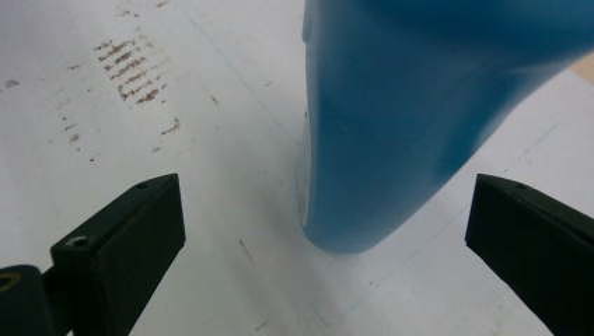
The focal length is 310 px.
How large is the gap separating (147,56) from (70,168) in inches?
3.86

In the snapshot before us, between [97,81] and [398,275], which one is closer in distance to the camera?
[398,275]

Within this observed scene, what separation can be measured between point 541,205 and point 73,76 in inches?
11.05

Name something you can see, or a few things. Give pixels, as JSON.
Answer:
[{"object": "blue bottle", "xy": [420, 105]}]

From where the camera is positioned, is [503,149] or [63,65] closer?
[503,149]

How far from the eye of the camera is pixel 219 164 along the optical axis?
19.3 centimetres

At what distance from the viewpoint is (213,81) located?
0.220 m

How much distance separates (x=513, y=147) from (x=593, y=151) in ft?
0.167

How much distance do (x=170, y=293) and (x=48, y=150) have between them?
129 mm

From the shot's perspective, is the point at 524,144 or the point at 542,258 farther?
the point at 524,144

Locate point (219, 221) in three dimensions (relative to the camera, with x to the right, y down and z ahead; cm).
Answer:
(-4.5, 3.2, 17.8)

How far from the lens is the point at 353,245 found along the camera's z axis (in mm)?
143

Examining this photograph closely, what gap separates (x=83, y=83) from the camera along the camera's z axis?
0.724ft

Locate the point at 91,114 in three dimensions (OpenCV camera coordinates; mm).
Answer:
(-142, -37, 210)

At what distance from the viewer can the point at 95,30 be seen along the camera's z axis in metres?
0.242

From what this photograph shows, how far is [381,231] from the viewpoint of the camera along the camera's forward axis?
121 mm

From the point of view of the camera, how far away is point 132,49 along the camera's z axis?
23.3cm

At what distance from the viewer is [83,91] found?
218 millimetres
